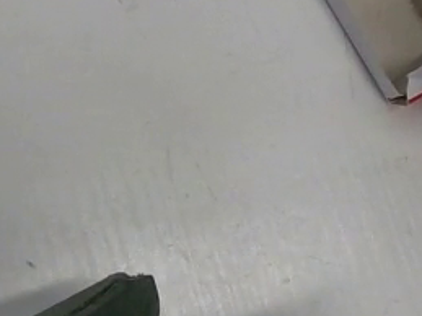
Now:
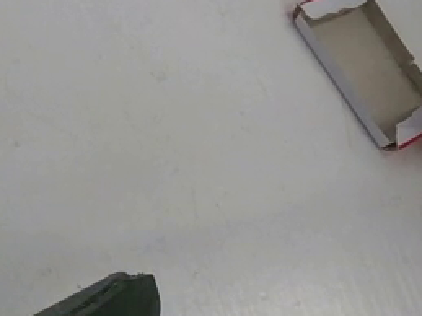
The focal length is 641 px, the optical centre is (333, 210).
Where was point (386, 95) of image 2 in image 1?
[396, 36]
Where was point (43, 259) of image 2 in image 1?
out of view
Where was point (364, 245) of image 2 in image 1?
[363, 213]
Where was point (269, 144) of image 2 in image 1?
[259, 92]
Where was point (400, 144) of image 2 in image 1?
[410, 97]
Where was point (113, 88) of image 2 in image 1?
[71, 19]
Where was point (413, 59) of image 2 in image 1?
out of view
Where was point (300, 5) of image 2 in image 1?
out of view
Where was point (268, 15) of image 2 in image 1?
out of view
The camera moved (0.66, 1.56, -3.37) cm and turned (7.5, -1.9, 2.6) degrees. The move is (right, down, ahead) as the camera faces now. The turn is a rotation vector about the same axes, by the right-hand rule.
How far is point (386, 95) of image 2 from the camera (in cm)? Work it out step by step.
Same point in image 1: (396, 36)
Lens distortion: small
With the camera's turn undone = (396, 36) rotated by (-7.5, 1.9, -2.6) degrees = (410, 120)
Parallax in y = 120 - 95 = 25 px
Pixels from centre = 120 - 210 = -90 px
Depth = (focal length · move down - pixels from centre · move ahead) / parallax = (641 · 1.56 - (-90) · (-3.37)) / 25 = (999.96 - 303.3) / 25 = 696.66 / 25 = 27.9 cm
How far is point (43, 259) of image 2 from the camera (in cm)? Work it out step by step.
Same point in image 1: out of view, so can't triangulate
Estimated depth ≈ 20.1 cm
